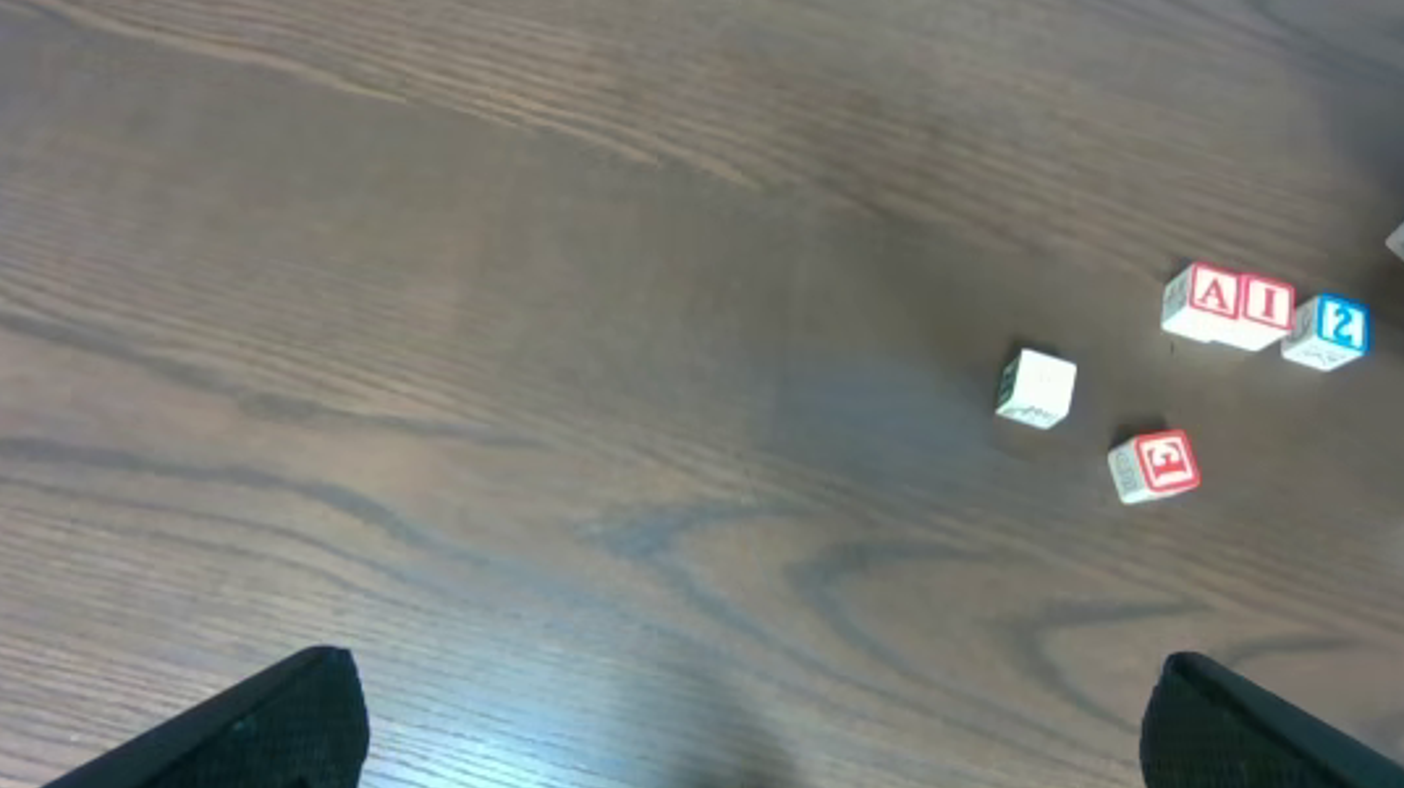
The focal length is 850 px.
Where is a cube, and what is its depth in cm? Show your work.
Location: (1151, 462)
Edge pixels: (1114, 479), (1193, 453)
Size in the image = √((1193 - 1114)² + (479 - 453)²) = 83 px
True size ≈ 4.1 cm
Depth = focal length · true size / size in the image = 850 · 4.1 / 83 = 42.0 cm
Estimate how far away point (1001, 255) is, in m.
0.50
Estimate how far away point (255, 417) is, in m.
0.44
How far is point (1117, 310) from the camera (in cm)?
49.7
